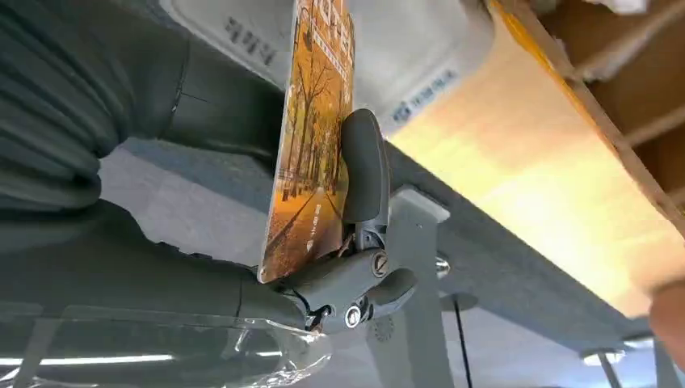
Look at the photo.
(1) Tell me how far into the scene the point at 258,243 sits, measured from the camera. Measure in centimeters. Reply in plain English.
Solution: The point at 258,243 sits about 177 cm away.
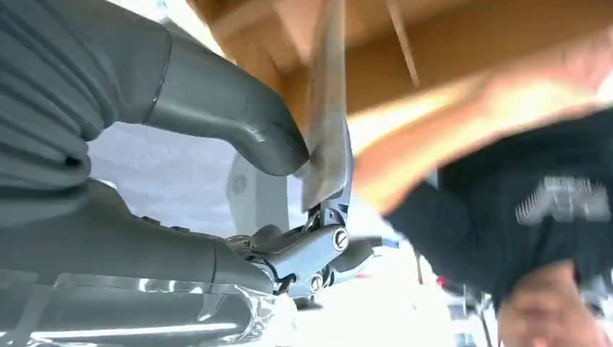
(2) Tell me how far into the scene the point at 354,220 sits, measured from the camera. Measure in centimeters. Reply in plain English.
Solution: The point at 354,220 sits about 406 cm away.
